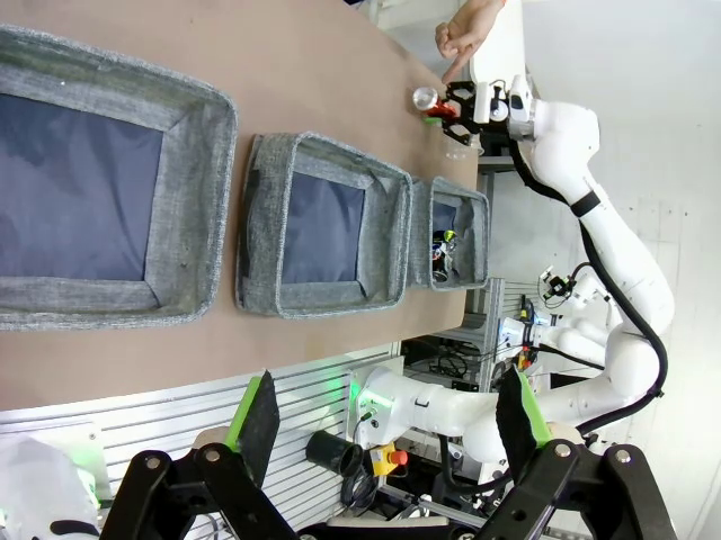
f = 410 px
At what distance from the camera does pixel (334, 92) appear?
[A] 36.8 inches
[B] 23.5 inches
[B]
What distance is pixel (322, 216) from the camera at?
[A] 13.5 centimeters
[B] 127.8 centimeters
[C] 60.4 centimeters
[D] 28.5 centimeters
[C]
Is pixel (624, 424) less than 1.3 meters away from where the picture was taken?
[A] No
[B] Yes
[A]
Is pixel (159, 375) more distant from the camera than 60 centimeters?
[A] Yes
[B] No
[B]
